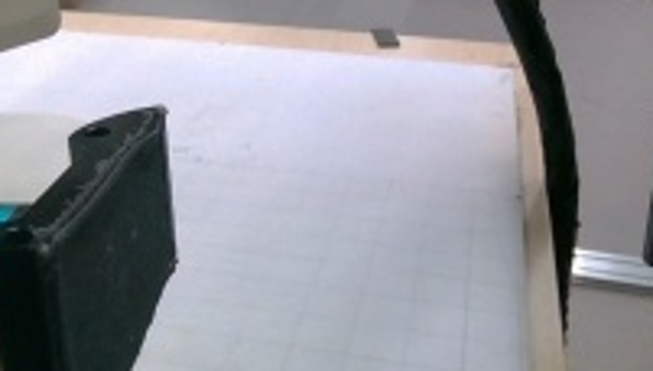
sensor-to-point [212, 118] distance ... 19.0 in
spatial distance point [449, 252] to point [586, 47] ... 92.8 in
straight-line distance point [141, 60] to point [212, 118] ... 5.1 in
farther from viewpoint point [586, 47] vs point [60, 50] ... point [586, 47]
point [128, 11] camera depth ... 104.3 in
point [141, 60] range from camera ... 22.6 in
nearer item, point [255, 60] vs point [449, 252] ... point [449, 252]
